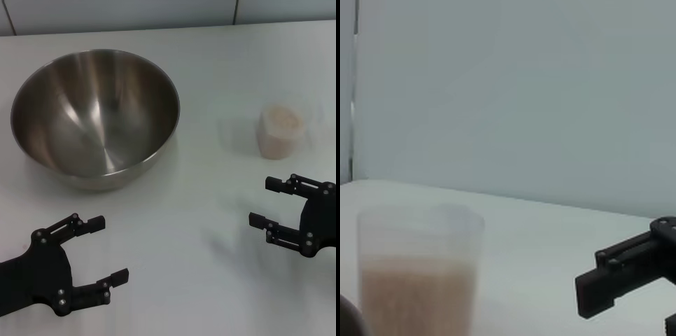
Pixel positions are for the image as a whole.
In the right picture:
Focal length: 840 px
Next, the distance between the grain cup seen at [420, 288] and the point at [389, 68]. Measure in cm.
49.2 centimetres
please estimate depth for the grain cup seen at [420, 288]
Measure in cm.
41.9 centimetres
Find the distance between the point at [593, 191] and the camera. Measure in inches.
32.0 inches
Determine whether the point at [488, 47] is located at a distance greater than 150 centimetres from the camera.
no
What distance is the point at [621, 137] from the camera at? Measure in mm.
797 millimetres
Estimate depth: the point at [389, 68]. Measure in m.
0.877 metres
